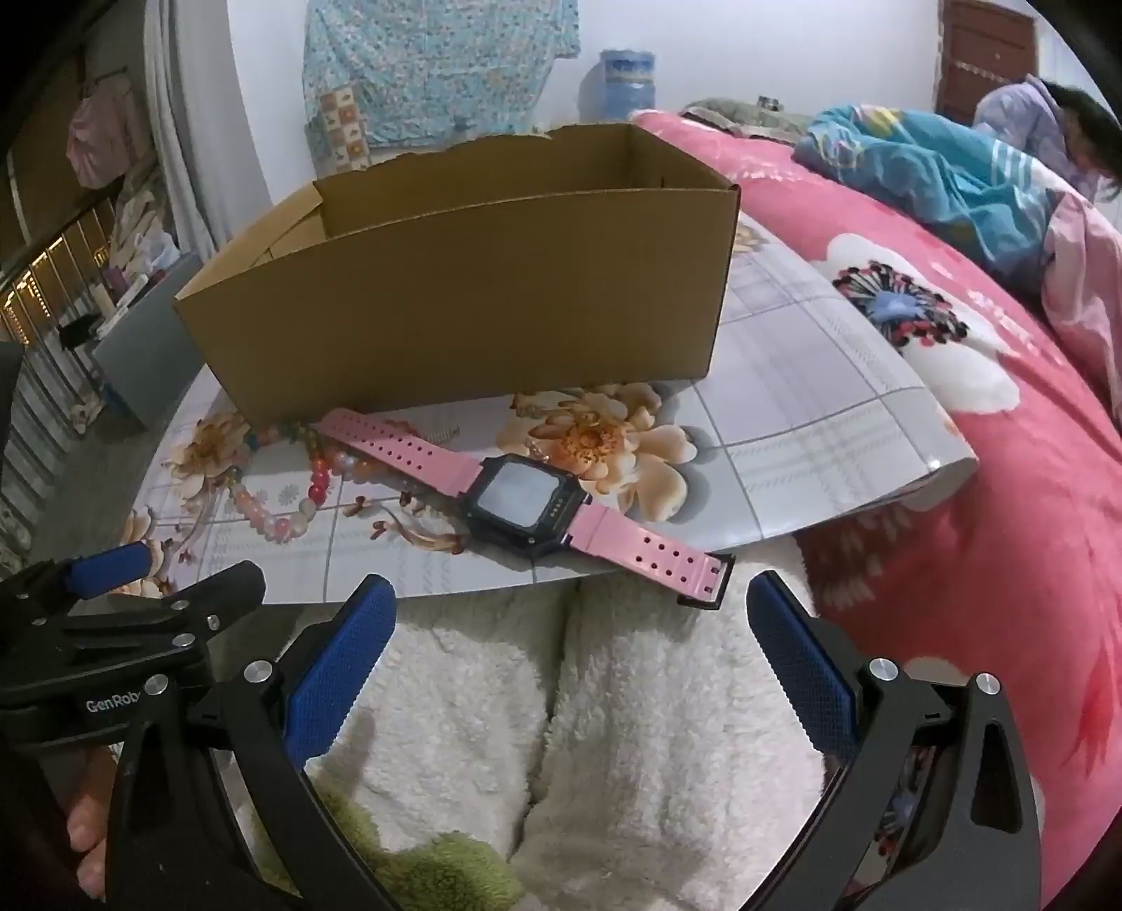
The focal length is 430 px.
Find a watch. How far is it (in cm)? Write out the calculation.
Location: (519, 504)
Endpoints: (504, 548), (536, 461)
Size in the image = sqrt((536 - 504)^2 + (548 - 461)^2) = 93 px
Actual size: about 4.0 cm
Depth = focal length * actual size / size in the image = 430 * 4.0 / 93 = 18.5 cm
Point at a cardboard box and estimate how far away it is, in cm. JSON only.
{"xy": [566, 257], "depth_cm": 17.1}
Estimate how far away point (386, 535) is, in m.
0.19
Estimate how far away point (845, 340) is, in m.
0.23
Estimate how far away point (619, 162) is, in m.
0.31
